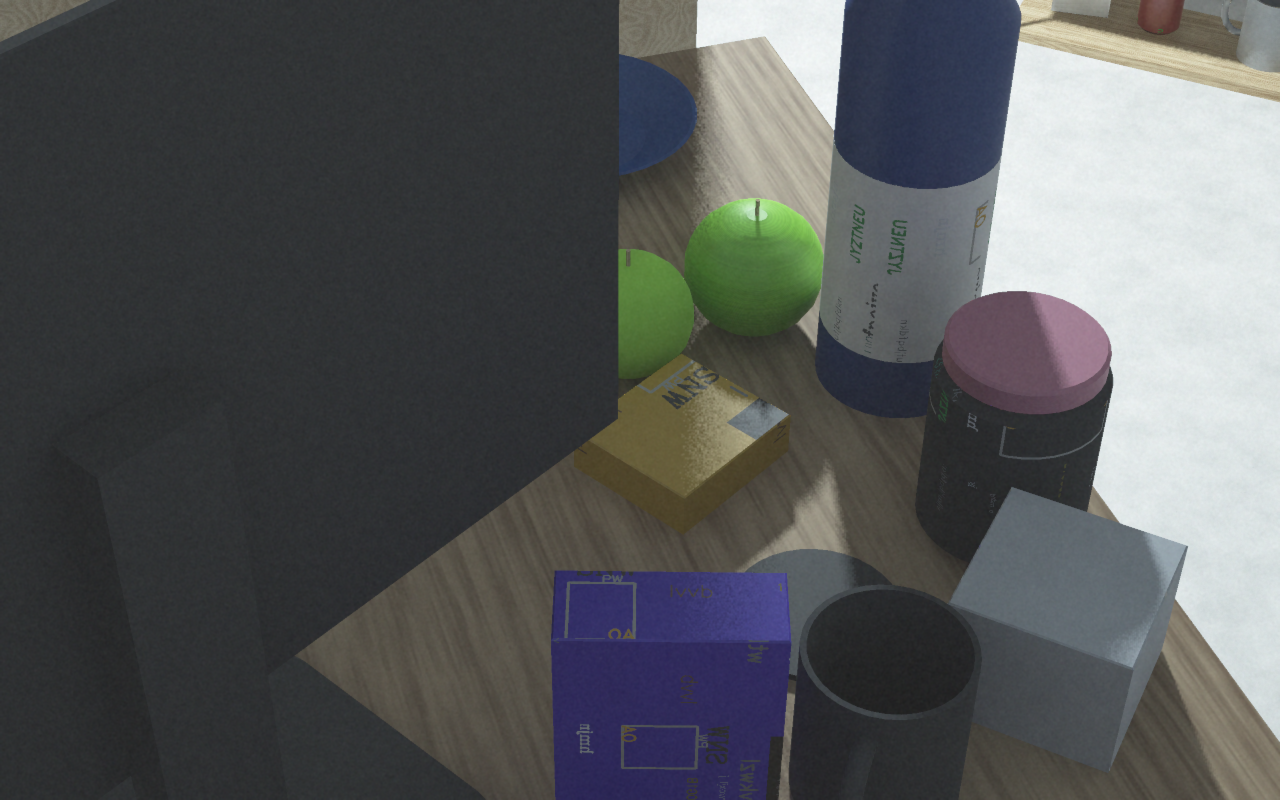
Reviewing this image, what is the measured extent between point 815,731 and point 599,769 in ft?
0.341

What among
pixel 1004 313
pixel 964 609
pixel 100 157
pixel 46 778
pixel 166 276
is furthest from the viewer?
pixel 1004 313

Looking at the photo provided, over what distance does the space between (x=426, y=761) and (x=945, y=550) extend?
11.52 inches

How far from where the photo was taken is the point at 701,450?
109.6 cm

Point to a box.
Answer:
[1066, 624]

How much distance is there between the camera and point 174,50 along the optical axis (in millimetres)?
683

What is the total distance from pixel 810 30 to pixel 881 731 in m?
2.380

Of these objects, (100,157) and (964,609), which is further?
(964,609)

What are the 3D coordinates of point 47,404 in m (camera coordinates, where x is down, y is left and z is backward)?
(0.002, 0.202, -0.711)

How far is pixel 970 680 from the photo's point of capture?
895 mm

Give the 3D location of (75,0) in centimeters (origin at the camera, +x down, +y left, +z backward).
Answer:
(-28.0, 39.5, -145.9)

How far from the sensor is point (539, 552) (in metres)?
1.076

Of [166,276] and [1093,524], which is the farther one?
[1093,524]

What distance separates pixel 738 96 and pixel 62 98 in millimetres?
797

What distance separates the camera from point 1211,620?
2238 millimetres

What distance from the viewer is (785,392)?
3.852 feet

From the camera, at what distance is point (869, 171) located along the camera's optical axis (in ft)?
3.486

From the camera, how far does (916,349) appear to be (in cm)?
112.6
